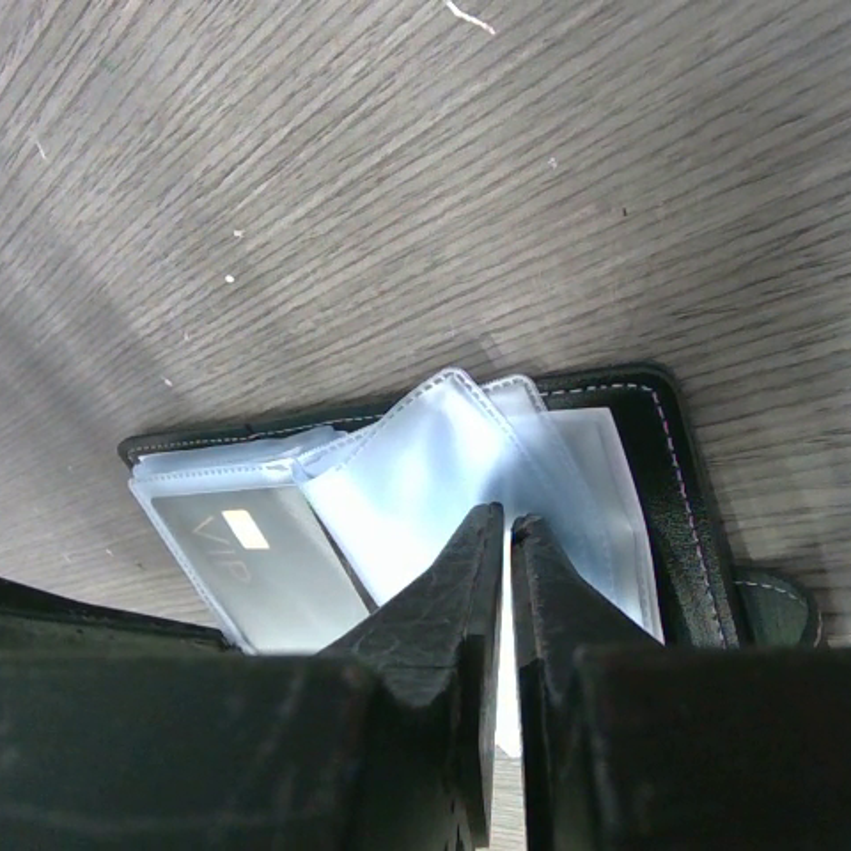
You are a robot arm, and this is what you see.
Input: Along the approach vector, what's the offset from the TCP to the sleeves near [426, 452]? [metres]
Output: Approximately 0.010 metres.
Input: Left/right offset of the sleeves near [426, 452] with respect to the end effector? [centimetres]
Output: Left by 1.5 centimetres.
